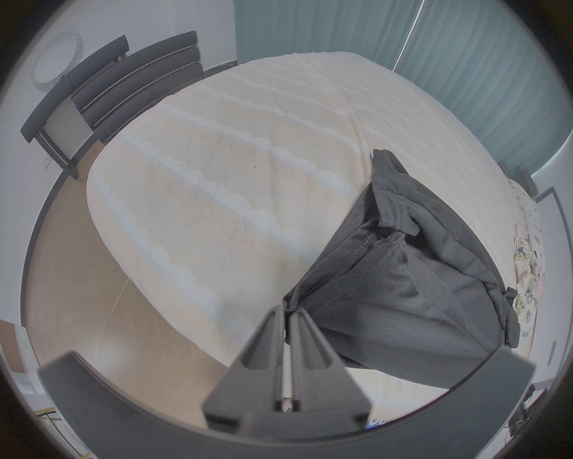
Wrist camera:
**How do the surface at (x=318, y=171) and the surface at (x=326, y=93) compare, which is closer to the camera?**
The surface at (x=318, y=171) is the nearer one.

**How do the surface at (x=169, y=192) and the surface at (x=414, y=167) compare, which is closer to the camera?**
The surface at (x=169, y=192) is the nearer one.

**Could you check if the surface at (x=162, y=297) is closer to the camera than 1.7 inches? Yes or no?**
no

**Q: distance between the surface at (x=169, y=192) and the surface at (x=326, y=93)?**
12.3 inches

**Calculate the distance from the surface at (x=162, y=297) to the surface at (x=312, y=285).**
Around 4.9 inches, point to point.

